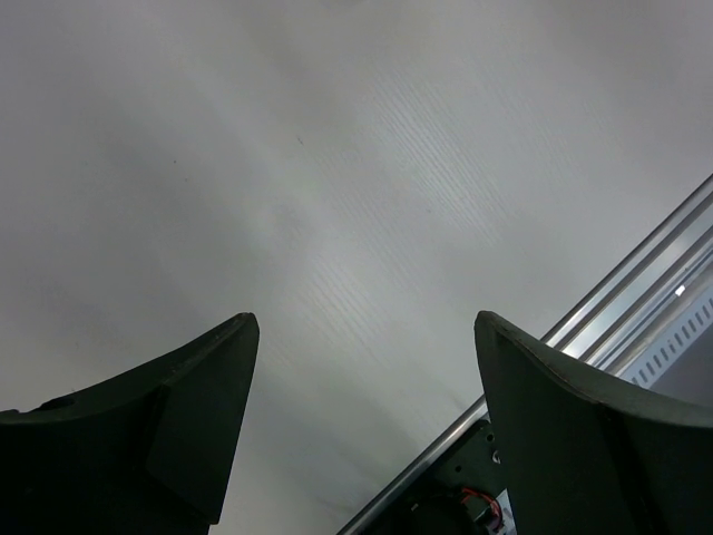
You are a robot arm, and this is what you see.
what depth is the point at 52,31 at
Use centimeters. Format: JSON Answer: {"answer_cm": 27.4}
what depth is the point at 221,299 at
Use centimeters. Format: JSON Answer: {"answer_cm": 32.3}
what depth is the point at 416,489 at
Use centimeters. Format: JSON Answer: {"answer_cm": 38.7}
what depth is the point at 68,282 at
Use centimeters. Format: JSON Answer: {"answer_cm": 29.5}
what depth is the point at 586,478 at
Use centimeters. Format: JSON Answer: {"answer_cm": 7.2}
what depth is the point at 84,139 at
Use centimeters. Format: JSON Answer: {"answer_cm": 28.6}
Could you work out the distance between the point at 586,478 and the point at 84,139? Use centimeters. Format: JSON Answer: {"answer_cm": 33.1}
